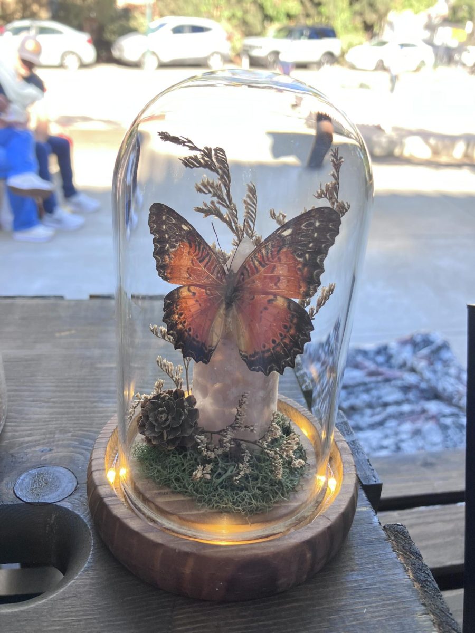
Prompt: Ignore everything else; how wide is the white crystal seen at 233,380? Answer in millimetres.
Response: 33 mm

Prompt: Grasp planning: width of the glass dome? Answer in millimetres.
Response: 93 mm

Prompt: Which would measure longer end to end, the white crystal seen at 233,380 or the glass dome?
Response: the glass dome

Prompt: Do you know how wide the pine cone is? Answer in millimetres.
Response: 24 mm

